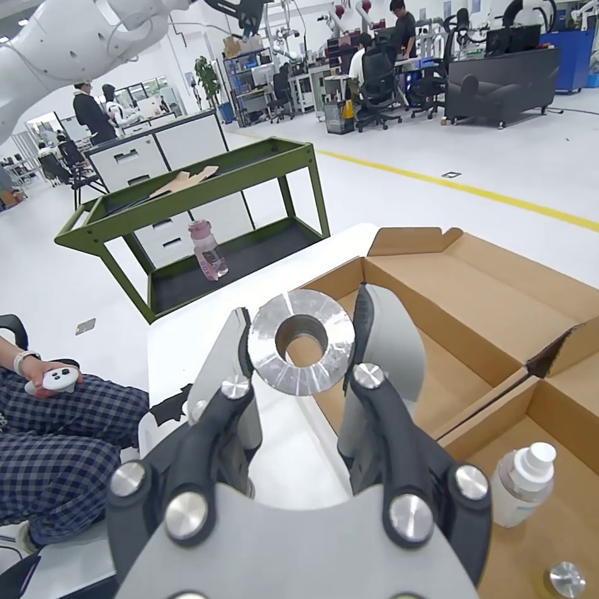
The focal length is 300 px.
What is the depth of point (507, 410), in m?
0.300
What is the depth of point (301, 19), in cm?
482.4
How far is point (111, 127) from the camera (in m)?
4.308
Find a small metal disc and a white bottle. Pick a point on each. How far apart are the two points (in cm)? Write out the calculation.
Small metal disc: at (564, 581), depth ≈ 19.7 cm
White bottle: at (523, 486), depth ≈ 20.6 cm
Difference across the image ≈ 8.3 cm
Depth difference = 20.6 - 19.7 = 0.9 cm
Distance = √(difference across the image² + depth difference²) = √(8.3² + 0.9²) = 8.3 cm
